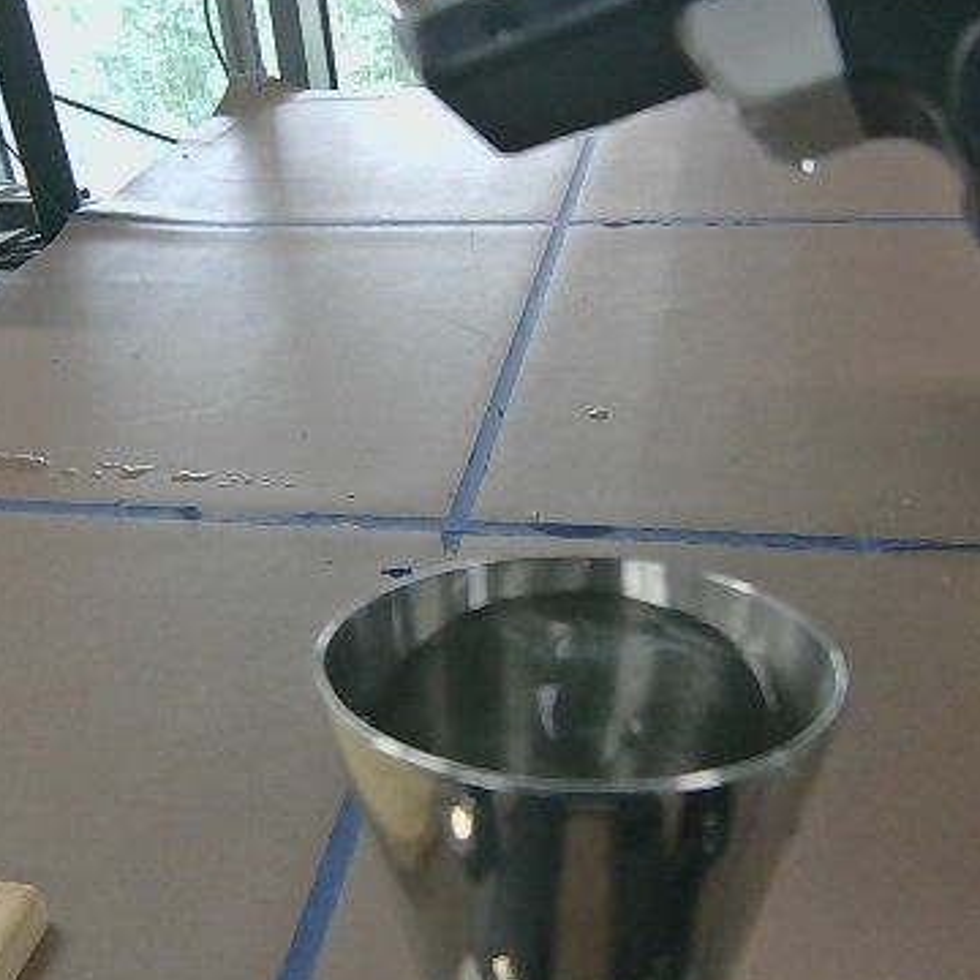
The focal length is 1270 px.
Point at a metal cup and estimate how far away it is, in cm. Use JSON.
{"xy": [581, 741], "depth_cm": 15.7}
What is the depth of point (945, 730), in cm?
45.7
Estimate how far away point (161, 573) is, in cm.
58.4
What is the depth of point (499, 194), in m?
1.011
